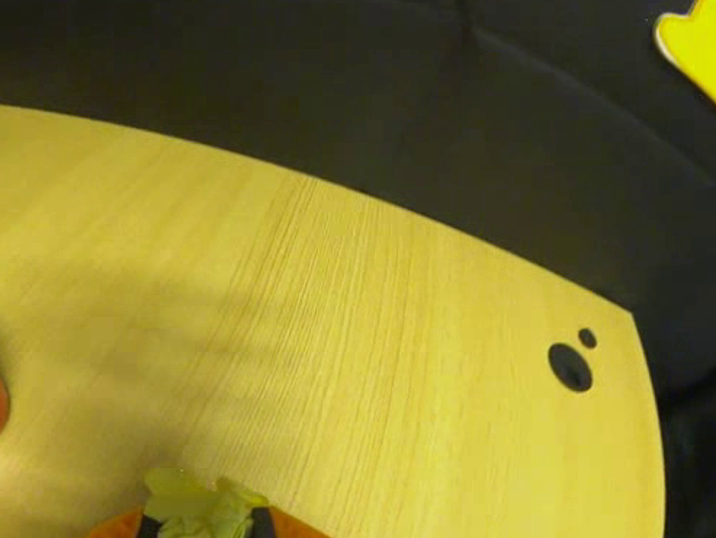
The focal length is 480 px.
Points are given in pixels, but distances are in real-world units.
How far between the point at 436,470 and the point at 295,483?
0.110 meters

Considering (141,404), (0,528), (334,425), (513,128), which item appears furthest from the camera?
(513,128)

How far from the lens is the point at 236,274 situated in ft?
1.208

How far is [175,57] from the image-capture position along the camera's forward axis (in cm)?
37.7

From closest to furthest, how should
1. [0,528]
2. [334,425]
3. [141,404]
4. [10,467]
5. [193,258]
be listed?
[0,528] < [10,467] < [141,404] < [334,425] < [193,258]

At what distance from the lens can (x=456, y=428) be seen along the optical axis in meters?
0.341

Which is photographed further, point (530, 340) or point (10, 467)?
point (530, 340)

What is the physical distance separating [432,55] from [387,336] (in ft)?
0.929

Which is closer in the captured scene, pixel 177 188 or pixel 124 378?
pixel 124 378

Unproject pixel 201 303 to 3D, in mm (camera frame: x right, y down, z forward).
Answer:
(-118, 29, 333)

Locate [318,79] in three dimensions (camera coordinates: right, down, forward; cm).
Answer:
(-2.2, -20.0, 40.2)

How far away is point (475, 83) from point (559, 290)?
0.307m

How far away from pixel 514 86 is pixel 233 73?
0.874 feet

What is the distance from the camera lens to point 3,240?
0.999 ft

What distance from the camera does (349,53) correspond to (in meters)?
0.379

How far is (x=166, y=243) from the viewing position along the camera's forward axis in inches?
14.41

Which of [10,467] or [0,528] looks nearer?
[0,528]

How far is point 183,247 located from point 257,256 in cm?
6.4

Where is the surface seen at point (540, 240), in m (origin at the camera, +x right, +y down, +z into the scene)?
(0.233, -0.045, 0.546)

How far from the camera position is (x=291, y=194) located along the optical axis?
18.81 inches

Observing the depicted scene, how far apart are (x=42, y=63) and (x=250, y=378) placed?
42.8cm

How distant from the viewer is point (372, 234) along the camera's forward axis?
47.6 centimetres

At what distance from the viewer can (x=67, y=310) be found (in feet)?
0.923
